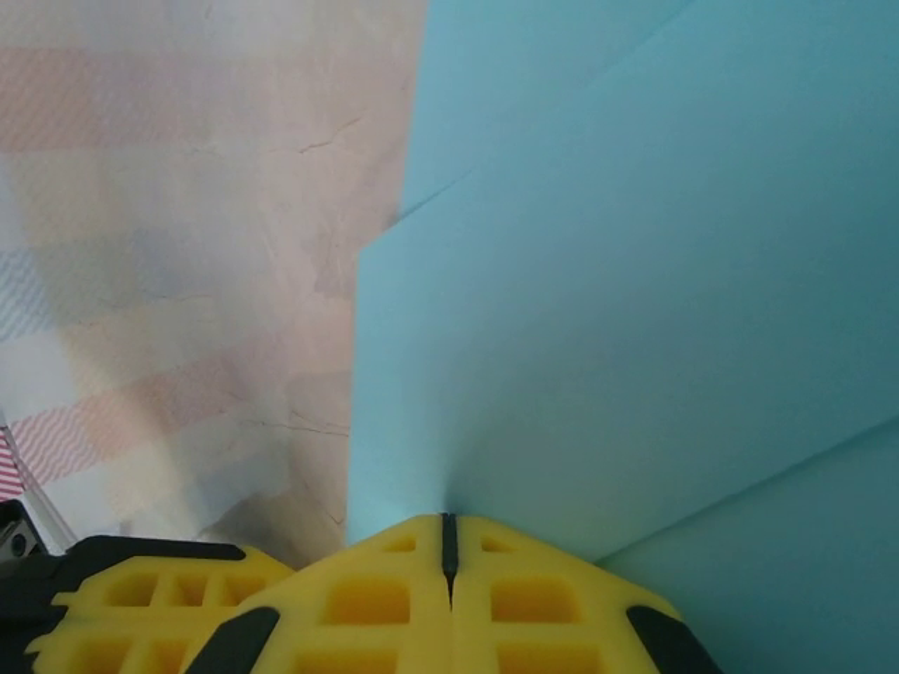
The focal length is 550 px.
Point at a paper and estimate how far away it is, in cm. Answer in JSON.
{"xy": [638, 316], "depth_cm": 6.1}
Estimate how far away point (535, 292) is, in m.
0.07
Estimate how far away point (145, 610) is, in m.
0.12
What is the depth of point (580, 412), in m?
0.07
